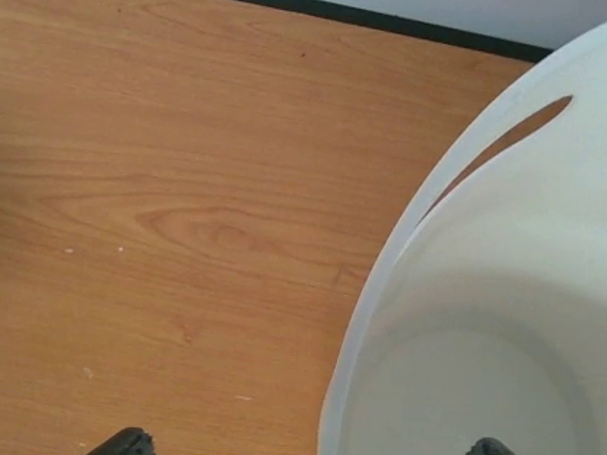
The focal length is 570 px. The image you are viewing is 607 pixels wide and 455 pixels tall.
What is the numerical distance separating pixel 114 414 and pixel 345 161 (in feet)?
0.775

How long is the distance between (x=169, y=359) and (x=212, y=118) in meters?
0.178

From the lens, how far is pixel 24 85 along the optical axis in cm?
43.3

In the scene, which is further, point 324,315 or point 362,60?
point 362,60

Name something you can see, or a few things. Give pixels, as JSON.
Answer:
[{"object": "slot-shaped cutout", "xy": [498, 148]}]

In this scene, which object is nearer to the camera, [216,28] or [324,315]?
[324,315]

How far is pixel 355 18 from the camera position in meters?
0.469

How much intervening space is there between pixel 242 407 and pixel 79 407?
0.106 metres

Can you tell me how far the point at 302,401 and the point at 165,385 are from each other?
9.1 cm

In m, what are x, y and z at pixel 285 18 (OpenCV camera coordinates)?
(-0.014, -0.164, 0.458)

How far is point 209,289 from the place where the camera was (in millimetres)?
390

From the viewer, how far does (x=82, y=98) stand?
1.414 ft

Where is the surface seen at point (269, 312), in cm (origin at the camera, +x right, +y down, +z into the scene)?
(-2.3, 5.8, 38.7)

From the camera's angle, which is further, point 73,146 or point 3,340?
point 73,146

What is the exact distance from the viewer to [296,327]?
0.384 m

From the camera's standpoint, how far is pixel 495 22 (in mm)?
458

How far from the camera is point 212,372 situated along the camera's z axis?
373 millimetres

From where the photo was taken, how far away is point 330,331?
0.384 meters
